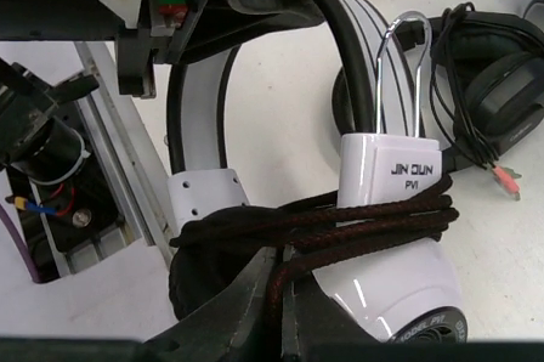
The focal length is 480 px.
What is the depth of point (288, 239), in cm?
16.7
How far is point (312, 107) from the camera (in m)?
0.471
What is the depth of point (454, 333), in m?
0.171
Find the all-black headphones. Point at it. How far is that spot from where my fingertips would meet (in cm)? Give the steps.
Where the fingertips would meet: pixel (280, 258), depth ~ 14.9 cm
All-black headphones: pixel (498, 58), depth ~ 37.6 cm
Ahead = object depth - fingertip depth = 37.6 - 14.9 = 22.7 cm
Right of the fingertips ~ 16.4 cm
Down from the fingertips ~ -13.3 cm
Total distance = sqrt(ahead**2 + right**2 + down**2) = sqrt(22.7**2 + 16.4**2 + (-13.3)**2) = 31.0 cm
